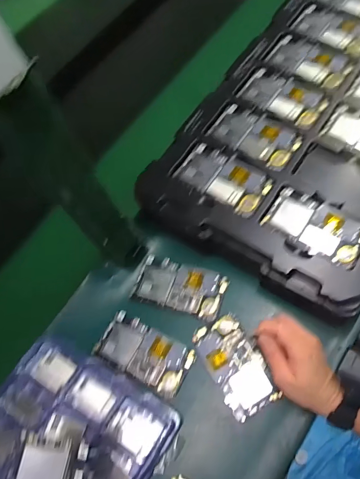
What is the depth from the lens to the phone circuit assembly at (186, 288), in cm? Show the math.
Edge pixels: (140, 273), (222, 300)
Actual size across the line of sight ≈ 12.0 cm
Size in the image = √((222 − 140)² + (300 − 273)²) = 86 px
Focal length ≈ 370 px
Depth = focal length × actual size ÷ size in the image = 370 × 12.0 ÷ 86 = 51.6 cm
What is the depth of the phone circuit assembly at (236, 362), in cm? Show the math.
Edge pixels: (211, 323), (259, 410)
Actual size across the line of sight ≈ 12.9 cm
Size in the image = √((259 − 211)² + (410 − 323)²) = 99 px
Depth = focal length × actual size ÷ size in the image = 370 × 12.9 ÷ 99 = 48.2 cm
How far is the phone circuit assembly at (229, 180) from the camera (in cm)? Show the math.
Edge pixels: (187, 156), (262, 201)
Actual size across the line of sight ≈ 11.9 cm
Size in the image = √((262 − 187)² + (201 − 156)²) = 87 px
Depth = focal length × actual size ÷ size in the image = 370 × 11.9 ÷ 87 = 50.6 cm
